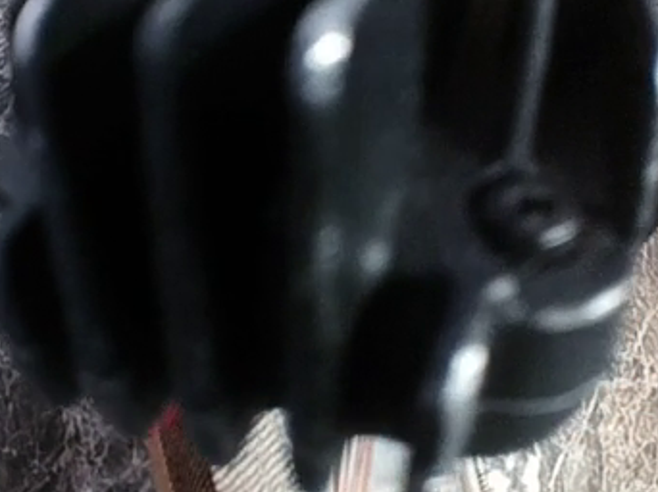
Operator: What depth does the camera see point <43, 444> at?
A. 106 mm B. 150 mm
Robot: B. 150 mm
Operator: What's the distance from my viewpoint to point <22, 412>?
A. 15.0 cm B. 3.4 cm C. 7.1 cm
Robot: A. 15.0 cm
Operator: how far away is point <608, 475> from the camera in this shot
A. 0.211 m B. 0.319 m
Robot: A. 0.211 m
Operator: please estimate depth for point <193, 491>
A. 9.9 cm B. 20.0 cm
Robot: A. 9.9 cm
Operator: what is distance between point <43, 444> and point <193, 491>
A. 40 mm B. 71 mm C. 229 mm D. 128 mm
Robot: B. 71 mm
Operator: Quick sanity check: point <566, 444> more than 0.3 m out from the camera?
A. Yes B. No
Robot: B. No
